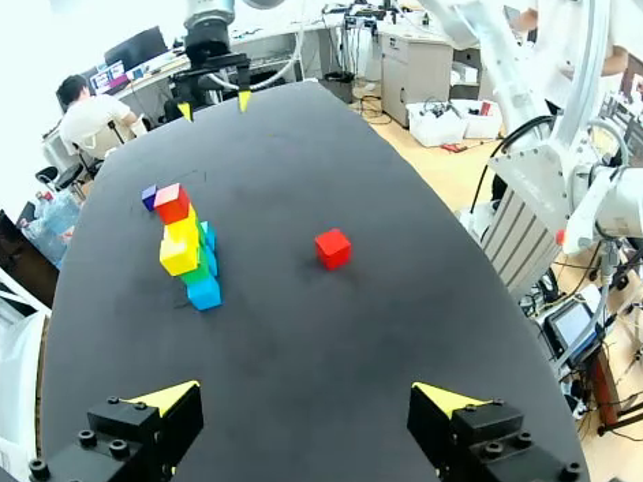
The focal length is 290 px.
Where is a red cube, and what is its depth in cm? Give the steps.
Pixel: (335, 247)
Endpoints: (325, 232), (342, 265)
Span in the image = sqrt((342 - 325)**2 + (265 - 232)**2) = 37 px
Real span ~ 4.3 cm
Depth = focal length * real span / span in the image = 290 * 4.3 / 37 = 33.7 cm
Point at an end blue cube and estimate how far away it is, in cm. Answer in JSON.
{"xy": [204, 295], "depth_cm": 31.5}
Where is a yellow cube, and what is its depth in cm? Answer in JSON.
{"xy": [176, 254], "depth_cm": 27.2}
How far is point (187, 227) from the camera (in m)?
0.29
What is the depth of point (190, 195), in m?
0.47
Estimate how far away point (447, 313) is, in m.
0.29
